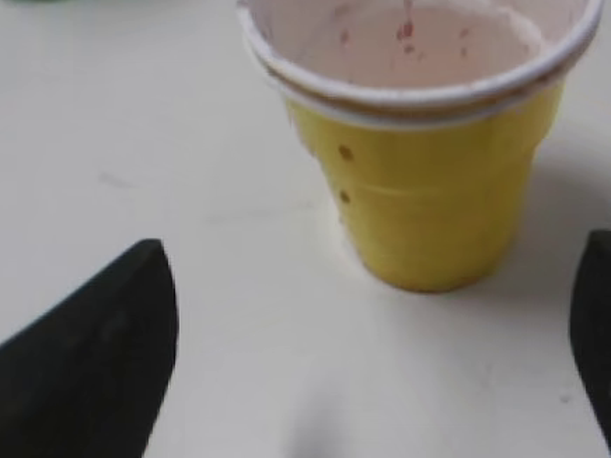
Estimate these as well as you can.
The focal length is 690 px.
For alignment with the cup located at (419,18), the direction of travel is right.
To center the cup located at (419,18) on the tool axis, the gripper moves 12 mm to the right and 32 mm up.
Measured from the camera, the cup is 172 mm away.
